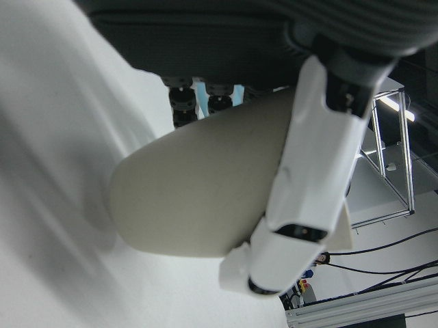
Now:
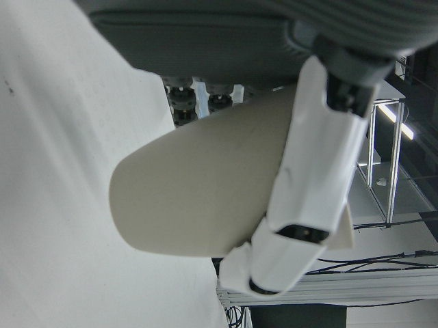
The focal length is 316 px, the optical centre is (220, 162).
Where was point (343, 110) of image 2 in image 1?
on the gripper
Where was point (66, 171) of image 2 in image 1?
[202, 273]
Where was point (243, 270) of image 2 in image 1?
moved
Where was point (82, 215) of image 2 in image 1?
[217, 306]
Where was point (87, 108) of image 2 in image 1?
hidden
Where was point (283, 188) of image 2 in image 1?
moved
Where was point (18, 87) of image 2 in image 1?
hidden
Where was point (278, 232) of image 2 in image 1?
on the gripper
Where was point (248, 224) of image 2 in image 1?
moved
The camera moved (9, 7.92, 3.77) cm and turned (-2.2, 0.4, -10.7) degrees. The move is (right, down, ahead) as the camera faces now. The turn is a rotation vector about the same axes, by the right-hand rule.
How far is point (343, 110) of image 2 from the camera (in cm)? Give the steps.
In image 1: it moves with the camera, so can't triangulate
Estimated depth ≈ 7.4 cm
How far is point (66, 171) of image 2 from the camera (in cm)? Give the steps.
In image 1: (202, 273)
Lens distortion: small
Without the rotation = (202, 273) rotated by (2.2, -0.4, 10.7) degrees = (181, 254)
Parallax in x = 181 - 66 = 115 px
Pixels from centre = 181 - 220 = -39 px
Depth = (focal length × move right - pixels from centre × move ahead) / parallax = (316 × 9 - (-39) × 3.77) / 115 = (2844 - (-147.03)) / 115 = 2991.03 / 115 = 26.0 cm
